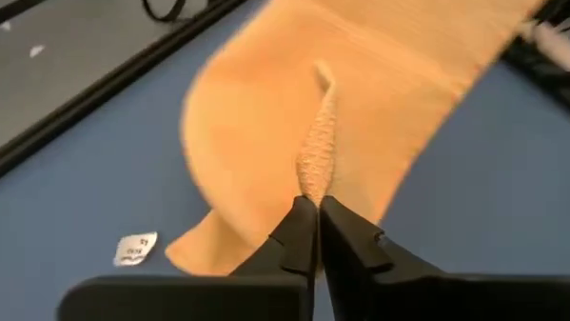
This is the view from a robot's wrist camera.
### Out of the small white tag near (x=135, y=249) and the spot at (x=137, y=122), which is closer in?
The small white tag near (x=135, y=249).

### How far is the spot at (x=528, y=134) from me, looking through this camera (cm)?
~54.8 centimeters.

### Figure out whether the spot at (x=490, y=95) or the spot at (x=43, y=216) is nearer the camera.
The spot at (x=43, y=216).

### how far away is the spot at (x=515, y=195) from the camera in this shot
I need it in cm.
~49.5 centimeters.

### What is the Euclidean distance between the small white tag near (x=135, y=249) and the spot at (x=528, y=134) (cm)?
~65.9 centimeters.

